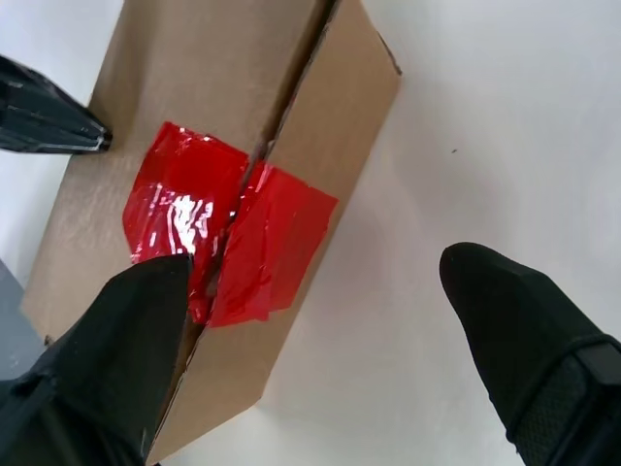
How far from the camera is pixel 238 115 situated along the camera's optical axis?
112 millimetres

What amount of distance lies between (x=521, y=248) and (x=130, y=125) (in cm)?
14.8

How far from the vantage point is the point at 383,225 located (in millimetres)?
152

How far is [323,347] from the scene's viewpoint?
0.548 ft

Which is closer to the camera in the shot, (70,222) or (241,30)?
(241,30)

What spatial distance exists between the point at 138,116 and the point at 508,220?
13.8 centimetres

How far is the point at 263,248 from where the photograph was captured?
0.116 m

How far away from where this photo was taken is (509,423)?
0.071 m

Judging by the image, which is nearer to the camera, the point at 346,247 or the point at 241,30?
the point at 241,30

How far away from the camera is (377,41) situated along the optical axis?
0.125 m

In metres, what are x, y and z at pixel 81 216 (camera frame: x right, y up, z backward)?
(-0.092, 0.006, -0.159)

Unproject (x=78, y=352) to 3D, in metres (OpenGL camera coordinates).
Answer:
(-0.034, -0.019, -0.058)

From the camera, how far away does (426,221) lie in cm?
14.3

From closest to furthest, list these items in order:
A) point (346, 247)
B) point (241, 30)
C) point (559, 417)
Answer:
point (559, 417) → point (241, 30) → point (346, 247)

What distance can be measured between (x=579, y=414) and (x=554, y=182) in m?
0.088

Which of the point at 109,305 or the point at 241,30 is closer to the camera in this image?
the point at 109,305

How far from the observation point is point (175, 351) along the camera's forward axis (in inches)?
3.43

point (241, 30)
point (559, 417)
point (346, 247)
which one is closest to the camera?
point (559, 417)

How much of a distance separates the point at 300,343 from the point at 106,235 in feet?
0.309

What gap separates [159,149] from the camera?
0.122 m

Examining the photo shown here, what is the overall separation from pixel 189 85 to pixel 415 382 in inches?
5.24

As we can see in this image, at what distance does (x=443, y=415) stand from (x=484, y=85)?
0.120 m

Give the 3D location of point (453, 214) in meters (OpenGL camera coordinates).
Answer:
(0.055, 0.006, -0.138)
